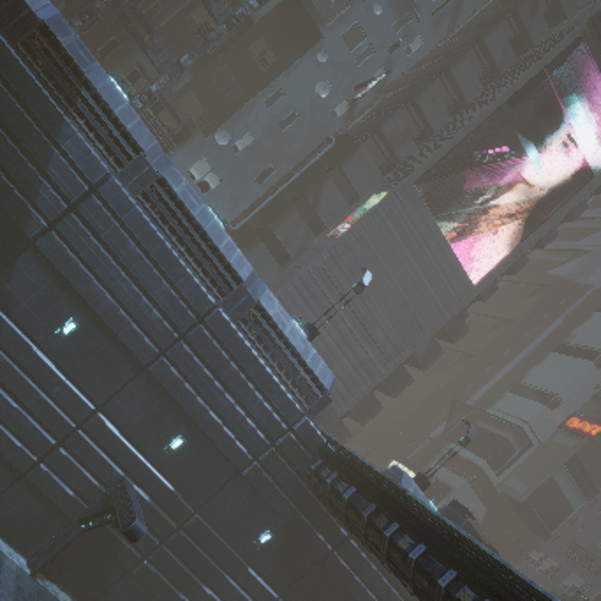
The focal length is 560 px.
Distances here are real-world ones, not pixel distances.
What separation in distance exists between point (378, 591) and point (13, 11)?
89.5ft

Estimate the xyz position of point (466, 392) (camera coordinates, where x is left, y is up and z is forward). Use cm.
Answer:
(-1686, -997, 6299)

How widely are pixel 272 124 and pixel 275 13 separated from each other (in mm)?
7702

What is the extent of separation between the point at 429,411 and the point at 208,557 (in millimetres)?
44724

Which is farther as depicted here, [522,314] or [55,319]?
[522,314]

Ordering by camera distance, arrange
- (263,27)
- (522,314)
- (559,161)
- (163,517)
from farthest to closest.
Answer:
(522,314) > (559,161) > (263,27) > (163,517)

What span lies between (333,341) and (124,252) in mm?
19057

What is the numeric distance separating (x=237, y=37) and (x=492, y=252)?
22.4m

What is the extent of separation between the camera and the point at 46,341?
18784 mm

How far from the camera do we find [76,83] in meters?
18.6

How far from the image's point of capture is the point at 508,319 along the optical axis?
69.9 metres

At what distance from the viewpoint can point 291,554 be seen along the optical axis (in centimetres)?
2403

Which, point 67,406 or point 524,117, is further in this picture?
point 524,117

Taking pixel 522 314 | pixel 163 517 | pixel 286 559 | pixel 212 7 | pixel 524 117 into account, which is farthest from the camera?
pixel 522 314

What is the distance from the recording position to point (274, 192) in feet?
122

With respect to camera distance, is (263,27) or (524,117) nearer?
(263,27)

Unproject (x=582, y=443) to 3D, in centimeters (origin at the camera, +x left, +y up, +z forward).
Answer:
(-2414, -1288, 5395)

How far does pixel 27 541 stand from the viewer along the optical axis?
19.2 meters

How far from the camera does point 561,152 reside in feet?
175

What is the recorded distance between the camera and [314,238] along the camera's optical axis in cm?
3803

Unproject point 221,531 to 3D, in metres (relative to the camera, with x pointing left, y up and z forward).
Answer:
(3.32, -9.66, 22.51)

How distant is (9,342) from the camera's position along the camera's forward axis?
18055 millimetres

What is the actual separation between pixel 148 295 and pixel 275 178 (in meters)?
16.8
